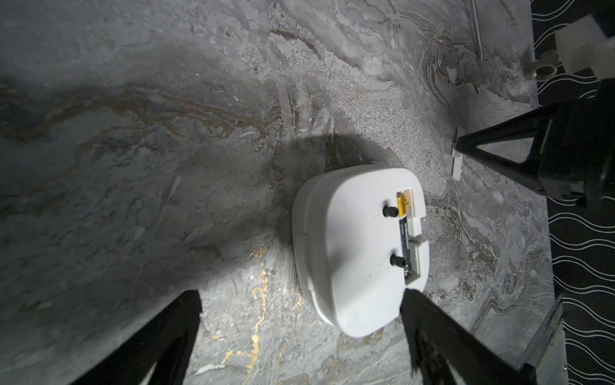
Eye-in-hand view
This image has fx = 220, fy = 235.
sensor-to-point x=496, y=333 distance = 29 centimetres.
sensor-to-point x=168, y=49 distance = 11 centimetres.
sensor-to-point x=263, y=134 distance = 13 centimetres.
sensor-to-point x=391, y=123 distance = 19 centimetres.
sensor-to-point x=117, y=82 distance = 10 centimetres.
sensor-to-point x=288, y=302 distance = 14 centimetres.
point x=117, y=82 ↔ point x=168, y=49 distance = 3 centimetres.
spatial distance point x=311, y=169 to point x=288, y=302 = 8 centimetres.
